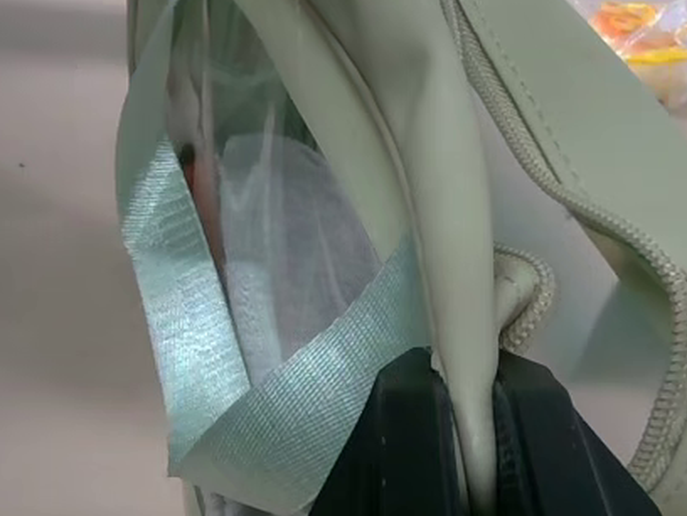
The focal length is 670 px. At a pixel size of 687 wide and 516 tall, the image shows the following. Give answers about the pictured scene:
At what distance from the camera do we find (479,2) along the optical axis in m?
0.113

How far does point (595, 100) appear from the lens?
0.352 ft

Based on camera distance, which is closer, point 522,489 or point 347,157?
point 522,489

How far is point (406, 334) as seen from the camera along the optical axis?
96 mm

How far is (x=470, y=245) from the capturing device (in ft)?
0.283

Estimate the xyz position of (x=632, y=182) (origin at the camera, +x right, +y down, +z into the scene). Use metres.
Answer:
(0.043, -0.011, 0.097)

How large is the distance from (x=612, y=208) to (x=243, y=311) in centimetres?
10.7

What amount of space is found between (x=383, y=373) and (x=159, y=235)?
115 millimetres

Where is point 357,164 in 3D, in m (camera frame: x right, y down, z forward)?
(0.003, -0.016, 0.116)

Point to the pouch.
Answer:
(601, 285)

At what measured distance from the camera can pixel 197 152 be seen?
20.1cm

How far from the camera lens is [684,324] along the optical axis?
0.080 metres

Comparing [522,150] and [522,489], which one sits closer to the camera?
[522,489]

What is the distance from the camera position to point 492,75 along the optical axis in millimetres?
106

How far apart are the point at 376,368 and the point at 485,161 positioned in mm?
35

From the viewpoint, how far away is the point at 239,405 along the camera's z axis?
0.371 feet

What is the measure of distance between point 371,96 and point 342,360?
0.045 m

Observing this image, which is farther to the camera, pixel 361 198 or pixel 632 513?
pixel 361 198
